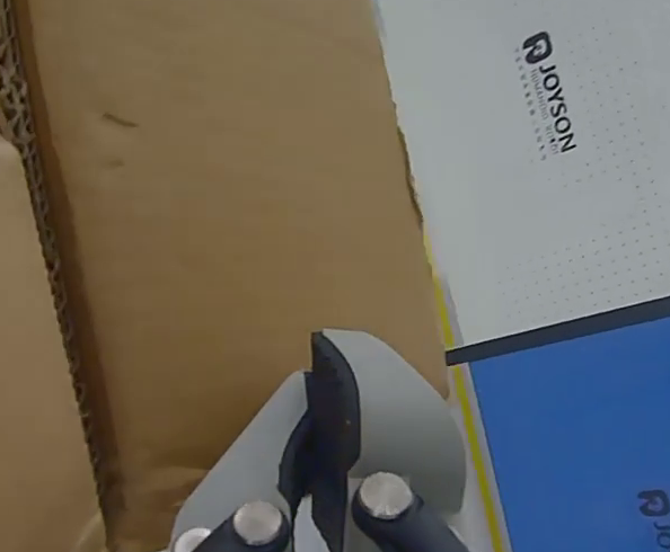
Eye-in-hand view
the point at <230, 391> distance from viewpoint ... 122 mm.
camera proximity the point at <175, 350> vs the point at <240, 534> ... The point at <240, 534>.
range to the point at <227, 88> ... 145 mm.
